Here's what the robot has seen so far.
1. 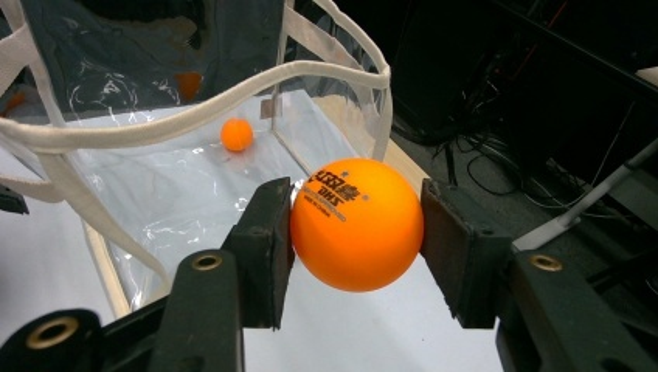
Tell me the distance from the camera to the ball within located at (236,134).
I'd say 41.8 cm.
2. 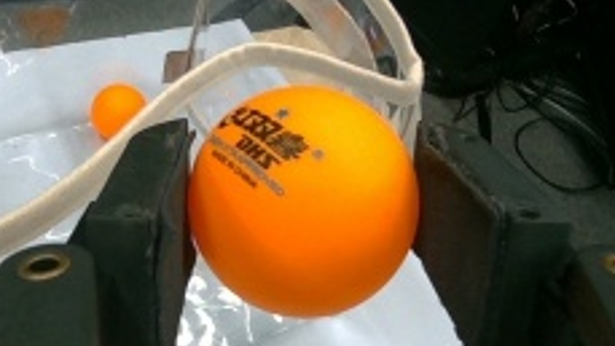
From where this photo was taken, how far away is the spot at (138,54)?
Approximately 47.1 cm.
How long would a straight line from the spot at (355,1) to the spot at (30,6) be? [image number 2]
The distance is about 20.9 cm.
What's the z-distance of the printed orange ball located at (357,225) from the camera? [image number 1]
I'd say 7.2 cm.
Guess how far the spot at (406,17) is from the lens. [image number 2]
That's 153.4 cm.
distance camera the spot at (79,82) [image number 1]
It's 31.1 cm away.
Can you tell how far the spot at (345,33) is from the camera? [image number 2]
I'd estimate 28.9 cm.
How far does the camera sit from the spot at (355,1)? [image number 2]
It's about 26.3 cm away.
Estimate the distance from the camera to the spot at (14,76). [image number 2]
Roughly 39.9 cm from the viewpoint.
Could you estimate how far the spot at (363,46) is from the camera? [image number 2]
The depth is 27.7 cm.
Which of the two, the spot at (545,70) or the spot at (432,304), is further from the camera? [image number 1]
Farther: the spot at (545,70)
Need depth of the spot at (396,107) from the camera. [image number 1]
It's roughly 163.2 cm from the lens.
